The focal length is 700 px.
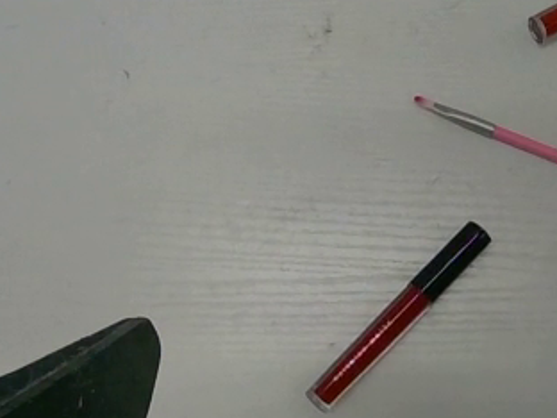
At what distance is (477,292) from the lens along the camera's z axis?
11.62 inches

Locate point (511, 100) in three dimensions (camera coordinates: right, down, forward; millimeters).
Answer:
(105, -49, 307)

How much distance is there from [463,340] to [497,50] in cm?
13.2

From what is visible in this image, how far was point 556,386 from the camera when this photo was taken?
0.28 m

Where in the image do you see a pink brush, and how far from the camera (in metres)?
(538, 145), 0.298 metres

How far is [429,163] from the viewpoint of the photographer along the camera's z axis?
1.015ft

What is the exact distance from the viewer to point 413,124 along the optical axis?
0.31 metres

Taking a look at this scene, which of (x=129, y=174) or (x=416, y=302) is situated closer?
(x=416, y=302)

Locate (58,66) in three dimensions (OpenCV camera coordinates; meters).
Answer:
(-0.101, -0.066, 0.351)

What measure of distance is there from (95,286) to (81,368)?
0.21m

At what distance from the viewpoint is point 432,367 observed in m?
0.29

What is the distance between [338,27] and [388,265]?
0.370 feet

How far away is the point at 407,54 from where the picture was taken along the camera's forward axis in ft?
1.05

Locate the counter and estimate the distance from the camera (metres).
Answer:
[93,31], 0.351 metres

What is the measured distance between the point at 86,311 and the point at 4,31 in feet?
0.46

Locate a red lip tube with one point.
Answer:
(399, 315)

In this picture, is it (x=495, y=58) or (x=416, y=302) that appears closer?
(x=416, y=302)

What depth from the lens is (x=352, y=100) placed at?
321mm

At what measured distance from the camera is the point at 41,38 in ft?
1.16
